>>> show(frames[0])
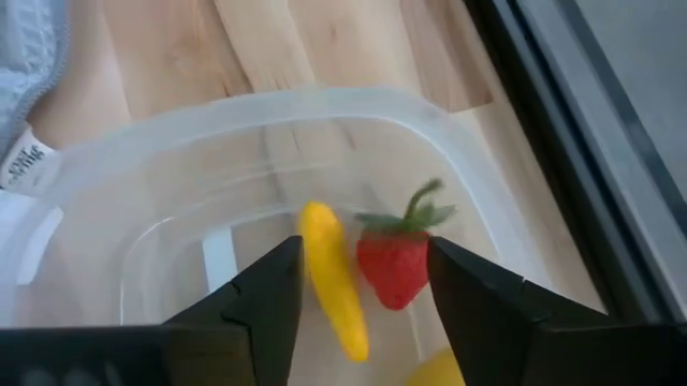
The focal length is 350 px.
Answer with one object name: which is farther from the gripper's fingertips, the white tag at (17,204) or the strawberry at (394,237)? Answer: white tag
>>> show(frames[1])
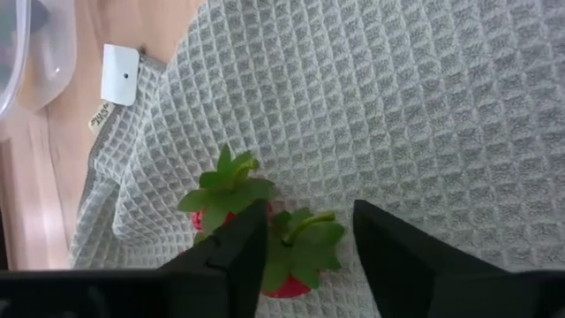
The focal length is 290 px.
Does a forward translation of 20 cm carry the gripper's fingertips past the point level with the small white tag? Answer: yes
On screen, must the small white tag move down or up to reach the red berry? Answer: down
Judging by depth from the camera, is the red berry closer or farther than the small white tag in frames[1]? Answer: closer
